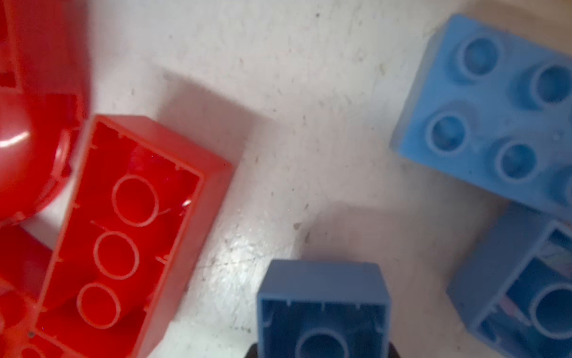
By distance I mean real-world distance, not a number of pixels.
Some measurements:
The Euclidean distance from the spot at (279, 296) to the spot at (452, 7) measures 0.08 meters.
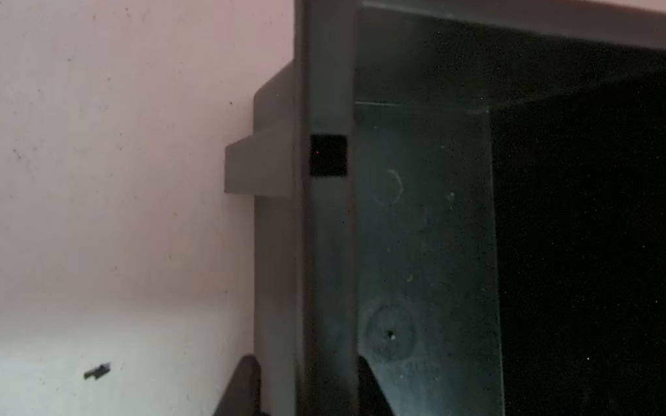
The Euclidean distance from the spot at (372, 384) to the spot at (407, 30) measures 0.07 meters.
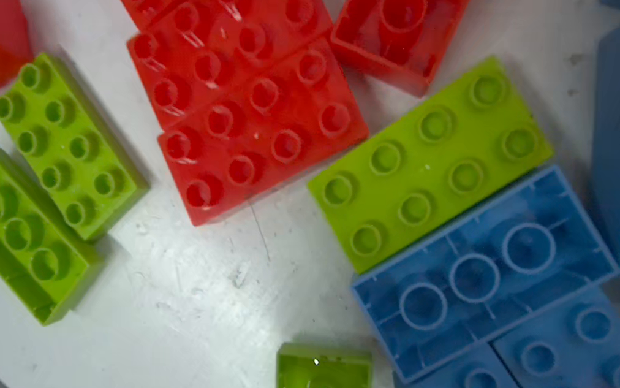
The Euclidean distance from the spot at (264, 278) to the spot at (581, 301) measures 0.10 meters.
